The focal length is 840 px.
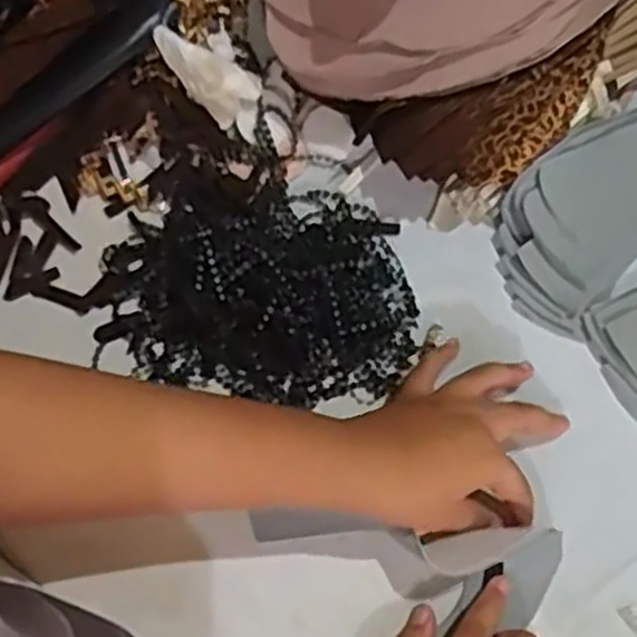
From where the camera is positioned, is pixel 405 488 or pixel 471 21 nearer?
pixel 405 488

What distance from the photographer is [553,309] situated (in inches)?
20.39

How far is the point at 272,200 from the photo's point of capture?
0.537m

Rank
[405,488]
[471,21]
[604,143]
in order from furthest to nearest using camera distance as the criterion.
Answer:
[604,143] → [471,21] → [405,488]

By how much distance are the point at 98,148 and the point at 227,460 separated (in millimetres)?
257

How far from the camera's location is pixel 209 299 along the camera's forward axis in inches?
19.61

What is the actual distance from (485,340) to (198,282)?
0.578 feet

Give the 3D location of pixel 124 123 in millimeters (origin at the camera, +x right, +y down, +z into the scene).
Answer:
(-123, -121, 549)

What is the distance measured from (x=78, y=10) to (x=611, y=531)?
1.493ft

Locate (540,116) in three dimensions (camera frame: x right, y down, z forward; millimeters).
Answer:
(127, -113, 502)

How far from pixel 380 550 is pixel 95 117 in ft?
1.047

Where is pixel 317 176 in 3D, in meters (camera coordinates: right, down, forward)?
(-0.001, -0.087, 0.546)

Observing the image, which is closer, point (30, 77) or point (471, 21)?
point (471, 21)

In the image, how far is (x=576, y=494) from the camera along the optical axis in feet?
1.584

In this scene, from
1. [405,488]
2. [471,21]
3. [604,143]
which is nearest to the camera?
[405,488]

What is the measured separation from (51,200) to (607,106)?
356 millimetres

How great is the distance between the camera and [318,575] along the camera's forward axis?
46.4 cm

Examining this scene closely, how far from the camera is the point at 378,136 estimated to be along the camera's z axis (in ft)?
1.689

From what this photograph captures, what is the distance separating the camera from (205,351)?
0.500 m

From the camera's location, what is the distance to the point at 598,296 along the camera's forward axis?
51.3 centimetres

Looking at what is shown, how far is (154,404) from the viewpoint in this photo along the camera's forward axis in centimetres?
37.4

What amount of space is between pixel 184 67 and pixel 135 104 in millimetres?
43
